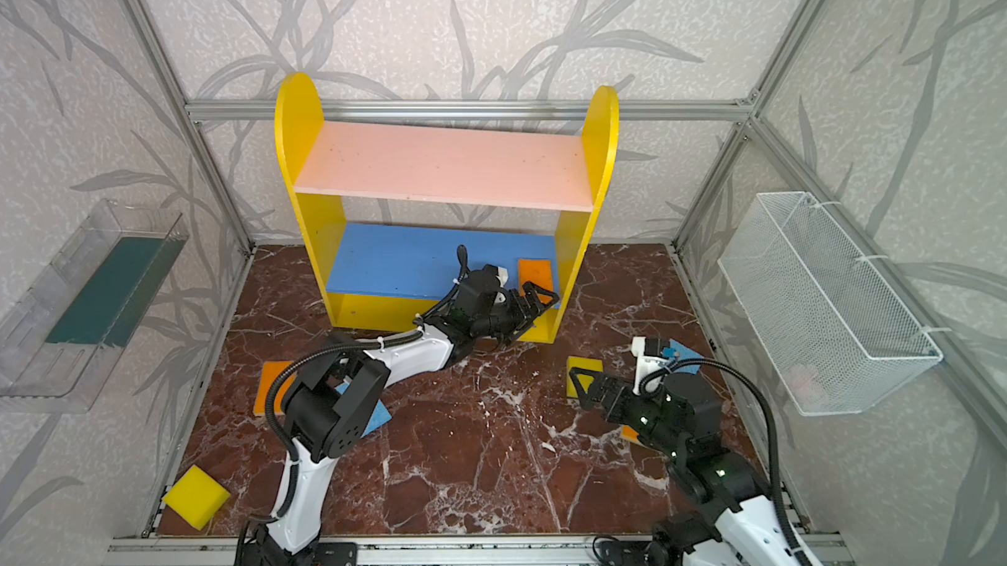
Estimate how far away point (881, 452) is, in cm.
71.4
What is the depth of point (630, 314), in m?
1.095
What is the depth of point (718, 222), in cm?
113.7
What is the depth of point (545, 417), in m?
0.926
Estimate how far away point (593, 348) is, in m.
1.033
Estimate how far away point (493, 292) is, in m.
0.750
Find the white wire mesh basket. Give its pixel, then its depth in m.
(829, 345), 0.784 m
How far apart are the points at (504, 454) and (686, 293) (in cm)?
64.0
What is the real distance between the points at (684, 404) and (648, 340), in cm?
14.0
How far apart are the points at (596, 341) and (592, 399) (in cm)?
37.1
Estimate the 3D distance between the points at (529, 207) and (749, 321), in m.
0.476
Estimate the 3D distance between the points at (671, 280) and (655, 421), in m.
0.605
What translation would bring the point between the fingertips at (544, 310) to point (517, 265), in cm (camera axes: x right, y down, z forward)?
-4.0, -9.3, 8.7
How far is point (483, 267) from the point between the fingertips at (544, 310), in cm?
14.8
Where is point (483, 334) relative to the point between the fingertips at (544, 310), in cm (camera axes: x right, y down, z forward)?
-13.0, 3.5, -10.1
